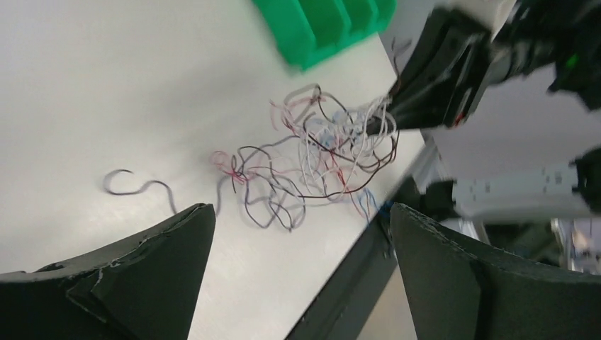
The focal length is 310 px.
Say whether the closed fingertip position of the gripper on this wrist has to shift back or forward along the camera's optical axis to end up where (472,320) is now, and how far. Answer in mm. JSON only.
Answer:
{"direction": "back", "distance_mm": 73}

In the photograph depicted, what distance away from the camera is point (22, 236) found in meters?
0.284

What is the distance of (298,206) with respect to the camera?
530mm

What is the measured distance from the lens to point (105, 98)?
13.94 inches

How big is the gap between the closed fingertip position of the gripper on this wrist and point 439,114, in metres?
0.230

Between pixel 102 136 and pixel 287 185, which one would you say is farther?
pixel 287 185

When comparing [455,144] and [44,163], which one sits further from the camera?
[455,144]

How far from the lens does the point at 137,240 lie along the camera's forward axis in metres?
0.093

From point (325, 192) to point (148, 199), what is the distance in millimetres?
315

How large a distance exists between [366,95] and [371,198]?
249 mm

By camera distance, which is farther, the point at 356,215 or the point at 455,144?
the point at 455,144

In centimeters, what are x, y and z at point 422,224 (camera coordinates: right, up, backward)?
(4.2, -1.9, -11.0)

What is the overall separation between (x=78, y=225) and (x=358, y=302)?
1.594 feet

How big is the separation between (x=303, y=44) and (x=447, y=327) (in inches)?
20.13

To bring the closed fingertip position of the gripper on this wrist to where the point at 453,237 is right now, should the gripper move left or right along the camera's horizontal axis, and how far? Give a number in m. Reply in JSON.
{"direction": "right", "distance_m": 0.049}

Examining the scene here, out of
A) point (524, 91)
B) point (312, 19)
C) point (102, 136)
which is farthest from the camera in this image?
point (524, 91)

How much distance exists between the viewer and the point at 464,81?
28.5 centimetres

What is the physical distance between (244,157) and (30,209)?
0.258 metres

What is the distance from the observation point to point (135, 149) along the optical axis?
367 millimetres

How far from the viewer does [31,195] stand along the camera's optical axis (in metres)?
0.294

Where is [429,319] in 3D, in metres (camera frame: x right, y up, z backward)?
(0.042, -0.050, -0.102)

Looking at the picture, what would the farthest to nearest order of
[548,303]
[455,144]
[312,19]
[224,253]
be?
[455,144], [312,19], [224,253], [548,303]

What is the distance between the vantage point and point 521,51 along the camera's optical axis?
0.287m

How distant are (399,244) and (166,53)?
41.4 centimetres

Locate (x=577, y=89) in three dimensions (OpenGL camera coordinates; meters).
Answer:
(0.264, 0.080, -0.294)

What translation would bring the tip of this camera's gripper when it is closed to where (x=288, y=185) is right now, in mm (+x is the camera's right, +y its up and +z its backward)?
(-30, -6, -373)

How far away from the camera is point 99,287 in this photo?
2.60 inches
